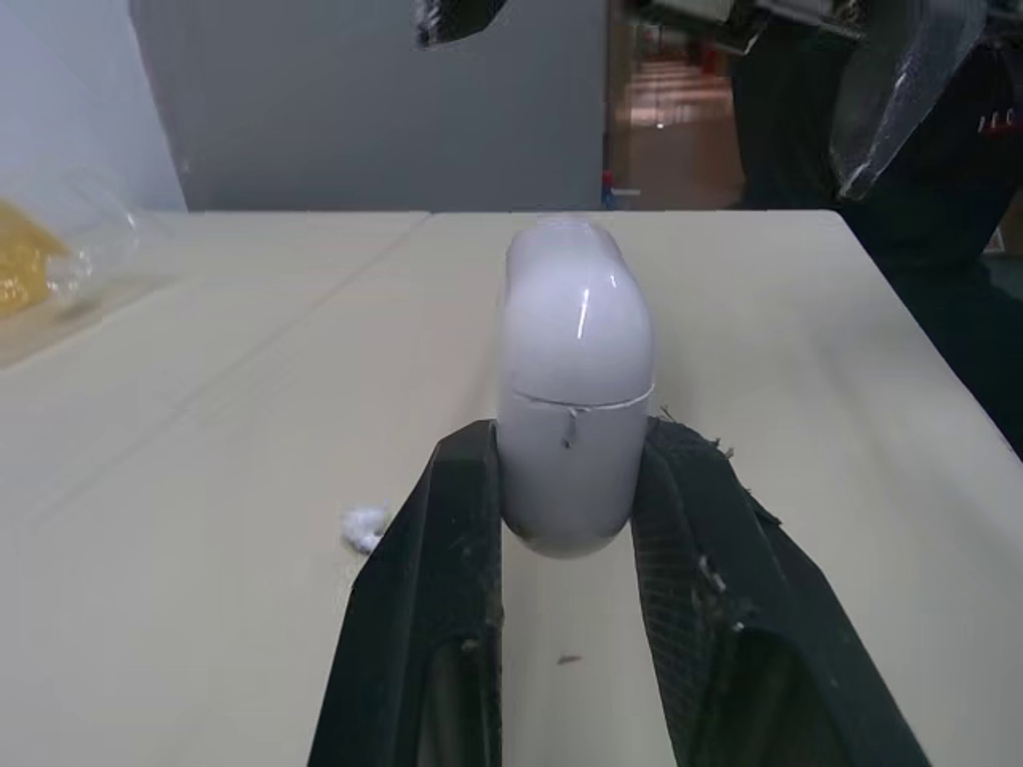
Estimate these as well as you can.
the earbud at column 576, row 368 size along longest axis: 5.1 centimeters
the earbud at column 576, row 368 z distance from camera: 7.6 centimeters
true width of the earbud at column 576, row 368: 1.9 centimeters
